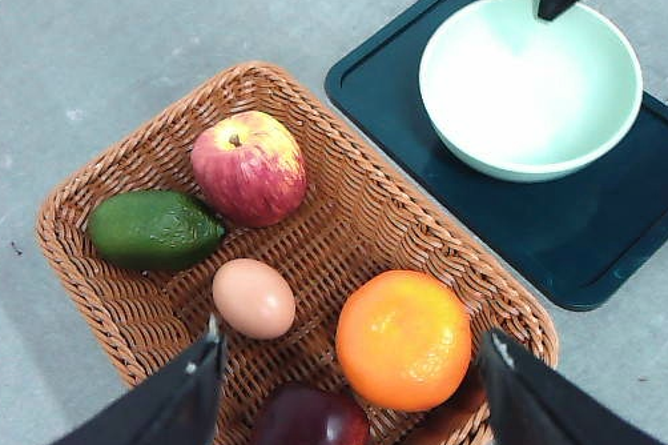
Along its longest axis, the green avocado seen at (x=148, y=228) measures 8.5 cm.
A gripper closing on the red apple seen at (x=249, y=168) needs an opening of about 6.7 cm.
The real width of the egg seen at (x=254, y=299) is roughly 5.0 cm.
Relative to the camera, the egg seen at (x=254, y=299) sits at a depth of 36.3 cm.
In the depth comparison of the green avocado seen at (x=148, y=228) and the bowl seen at (x=530, y=97), the closer one is the green avocado.
The span of the green avocado seen at (x=148, y=228) from edge to edge is 5.0 cm.
Seen from the camera, the red apple seen at (x=249, y=168) lies at a depth of 37.3 cm.
